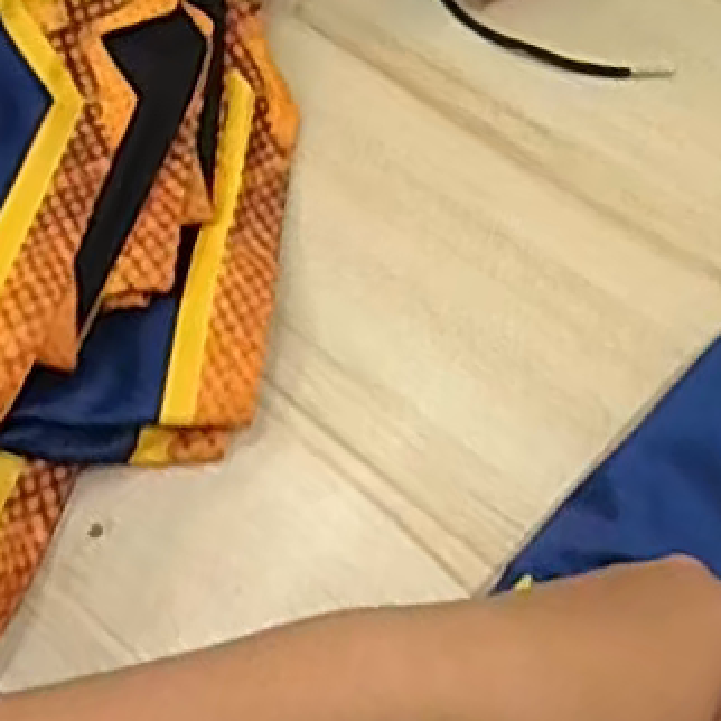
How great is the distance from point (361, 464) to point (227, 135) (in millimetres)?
149

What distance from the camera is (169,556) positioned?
0.472 meters

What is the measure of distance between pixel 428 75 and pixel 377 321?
12.3 centimetres

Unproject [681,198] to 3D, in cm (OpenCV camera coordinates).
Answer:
(13.2, -6.7, 52.4)

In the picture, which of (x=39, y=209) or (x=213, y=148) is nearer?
(x=39, y=209)

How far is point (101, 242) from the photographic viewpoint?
481 mm

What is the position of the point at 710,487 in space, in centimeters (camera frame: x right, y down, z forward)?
(11.3, 4.0, 42.3)

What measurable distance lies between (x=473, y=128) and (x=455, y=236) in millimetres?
55

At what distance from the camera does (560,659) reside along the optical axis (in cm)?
31.8

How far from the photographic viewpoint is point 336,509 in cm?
47.4

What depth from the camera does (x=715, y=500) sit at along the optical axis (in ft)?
1.382

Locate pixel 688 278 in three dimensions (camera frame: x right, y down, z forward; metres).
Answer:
(0.129, -0.032, 0.504)

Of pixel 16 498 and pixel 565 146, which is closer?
pixel 16 498

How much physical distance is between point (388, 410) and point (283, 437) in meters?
0.041

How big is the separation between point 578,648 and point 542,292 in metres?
0.212

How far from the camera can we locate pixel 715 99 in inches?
21.50

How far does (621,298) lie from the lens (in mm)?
503

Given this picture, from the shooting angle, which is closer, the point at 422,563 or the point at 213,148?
the point at 422,563

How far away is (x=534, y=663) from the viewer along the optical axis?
1.039ft

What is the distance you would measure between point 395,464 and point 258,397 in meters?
0.058

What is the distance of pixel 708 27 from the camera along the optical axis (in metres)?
0.566
